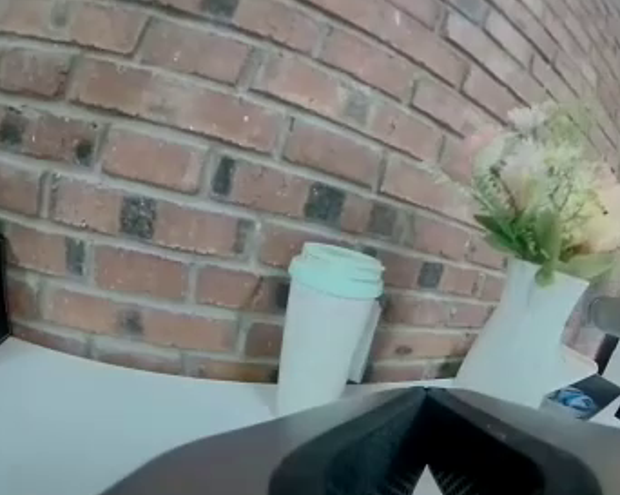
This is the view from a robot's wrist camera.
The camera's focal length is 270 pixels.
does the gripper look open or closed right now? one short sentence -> it's hard to tell, since only part of the dark gripper shows at the bottom edge.
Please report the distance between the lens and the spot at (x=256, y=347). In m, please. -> 0.349 m
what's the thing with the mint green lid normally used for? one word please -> drinking
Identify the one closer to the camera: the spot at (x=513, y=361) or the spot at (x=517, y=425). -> the spot at (x=517, y=425)
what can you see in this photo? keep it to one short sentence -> there's a cup with a mint lid, a white vase of flowers, a white surface, a brick wall and part of a dark gripper.
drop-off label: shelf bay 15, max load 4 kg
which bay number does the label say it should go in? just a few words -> bay 15
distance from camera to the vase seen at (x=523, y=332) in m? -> 0.173 m
